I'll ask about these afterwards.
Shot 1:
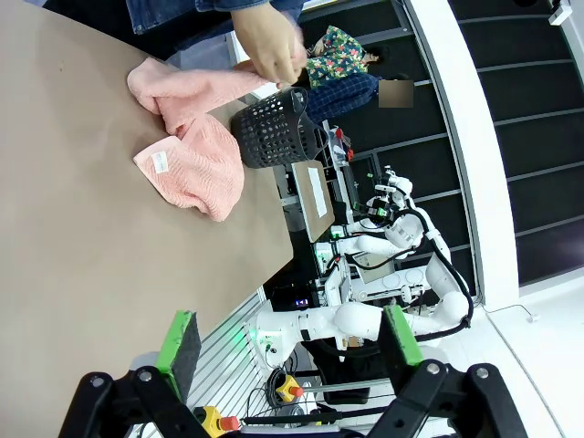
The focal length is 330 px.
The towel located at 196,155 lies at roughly 621 millimeters from the camera.
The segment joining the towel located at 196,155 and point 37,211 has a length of 348 millimeters.
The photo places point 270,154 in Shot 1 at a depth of 964 millimeters.
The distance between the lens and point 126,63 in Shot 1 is 520 millimeters.
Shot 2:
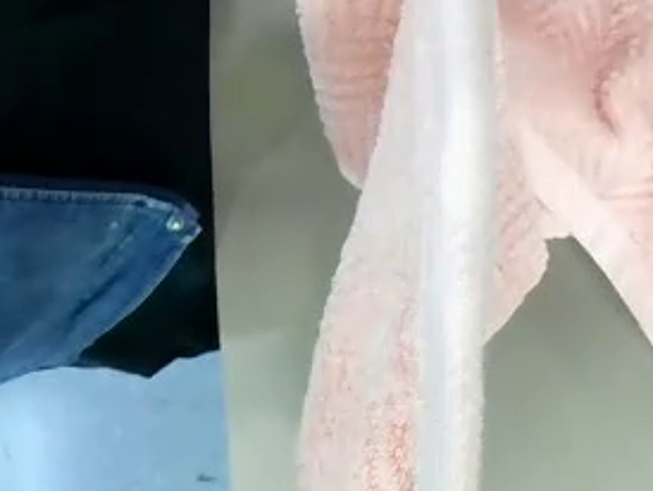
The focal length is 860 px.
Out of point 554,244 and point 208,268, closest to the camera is point 554,244.
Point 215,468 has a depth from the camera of 1728 millimeters.
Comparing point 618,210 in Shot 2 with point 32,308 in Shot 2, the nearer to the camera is point 618,210 in Shot 2.
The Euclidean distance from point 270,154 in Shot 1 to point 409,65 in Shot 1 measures 4567 millimeters.
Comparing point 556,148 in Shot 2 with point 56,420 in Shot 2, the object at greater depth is point 56,420 in Shot 2.
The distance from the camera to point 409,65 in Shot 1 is 4471 millimeters.
